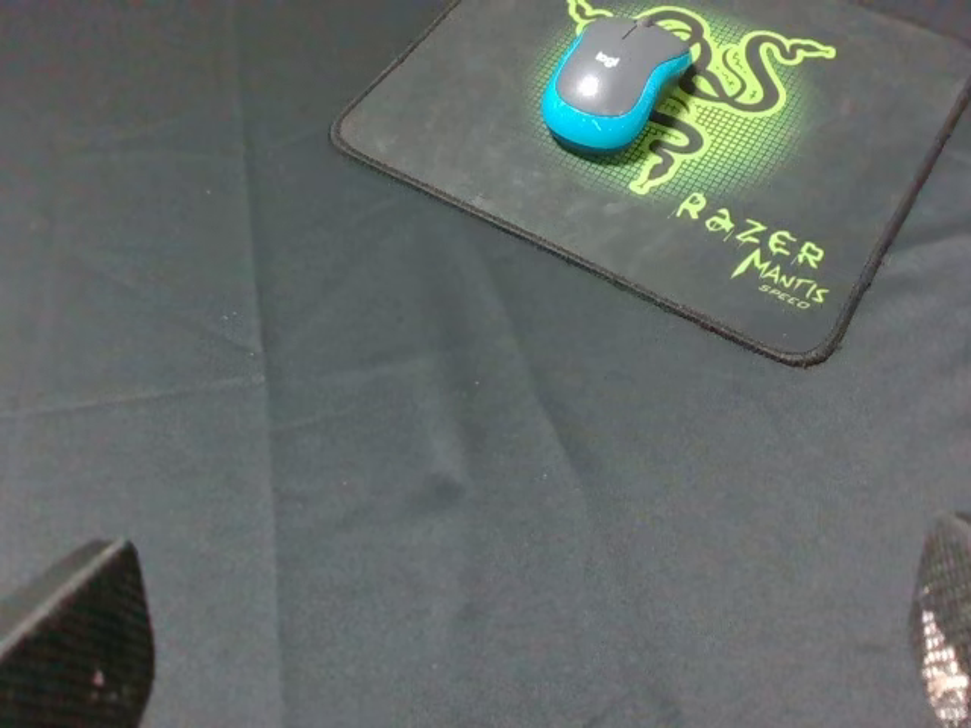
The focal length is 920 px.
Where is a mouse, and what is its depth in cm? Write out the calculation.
Location: (622, 64)
Edge pixels: (565, 51), (650, 112)
Size in pixels = √((650 - 565)² + (112 - 51)²) = 105 px
True size ≈ 5.2 cm
Distance from the camera = focal length · true size / size in pixels = 920 · 5.2 / 105 = 45.6 cm
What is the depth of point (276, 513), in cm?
36.0
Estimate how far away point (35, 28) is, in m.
0.521
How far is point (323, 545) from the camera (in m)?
0.353
